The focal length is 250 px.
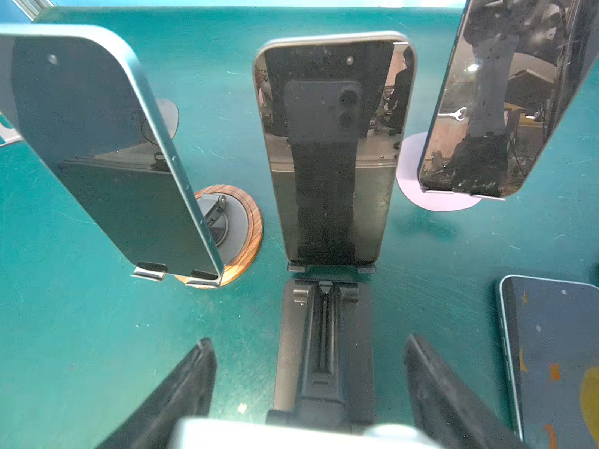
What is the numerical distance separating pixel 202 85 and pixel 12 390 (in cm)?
32.4

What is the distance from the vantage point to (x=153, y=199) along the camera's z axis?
0.424 feet

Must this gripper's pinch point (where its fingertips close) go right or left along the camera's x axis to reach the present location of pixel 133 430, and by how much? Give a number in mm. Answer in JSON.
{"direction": "left", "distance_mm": 40}

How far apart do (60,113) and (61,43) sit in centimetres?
2.9

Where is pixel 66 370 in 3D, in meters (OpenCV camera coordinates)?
(-0.188, 0.110, 0.216)

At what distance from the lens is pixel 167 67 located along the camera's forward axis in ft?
1.09

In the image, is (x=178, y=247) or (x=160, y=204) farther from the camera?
(x=178, y=247)

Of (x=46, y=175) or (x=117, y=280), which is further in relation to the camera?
(x=46, y=175)

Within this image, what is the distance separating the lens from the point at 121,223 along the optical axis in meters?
0.15

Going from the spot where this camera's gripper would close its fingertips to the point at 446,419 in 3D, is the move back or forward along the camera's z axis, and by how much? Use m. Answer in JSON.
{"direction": "back", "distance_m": 0.029}

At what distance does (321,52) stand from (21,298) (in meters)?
0.33

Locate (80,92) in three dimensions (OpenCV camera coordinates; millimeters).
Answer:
(-82, -46, 93)

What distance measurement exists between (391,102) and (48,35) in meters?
0.13

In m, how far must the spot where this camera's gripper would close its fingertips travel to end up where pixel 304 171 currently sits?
0.08

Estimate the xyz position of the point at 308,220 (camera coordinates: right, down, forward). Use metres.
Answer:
(0.006, -0.003, 0.169)

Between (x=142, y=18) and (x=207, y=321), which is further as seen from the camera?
(x=142, y=18)

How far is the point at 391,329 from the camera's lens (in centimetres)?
19.9

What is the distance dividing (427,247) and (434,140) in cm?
8.8

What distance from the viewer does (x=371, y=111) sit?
115mm

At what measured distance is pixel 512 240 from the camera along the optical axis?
21.0cm

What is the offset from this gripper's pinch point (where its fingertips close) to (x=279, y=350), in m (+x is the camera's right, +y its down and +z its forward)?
(-0.016, 0.046, 0.103)

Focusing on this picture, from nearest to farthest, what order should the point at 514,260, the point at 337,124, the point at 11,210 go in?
the point at 337,124 < the point at 514,260 < the point at 11,210

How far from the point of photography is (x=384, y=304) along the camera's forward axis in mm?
206

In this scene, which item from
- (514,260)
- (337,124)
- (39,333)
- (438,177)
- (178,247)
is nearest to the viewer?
(337,124)

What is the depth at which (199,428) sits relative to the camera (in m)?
0.06

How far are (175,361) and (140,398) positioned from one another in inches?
1.28

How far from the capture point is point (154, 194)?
0.13 metres
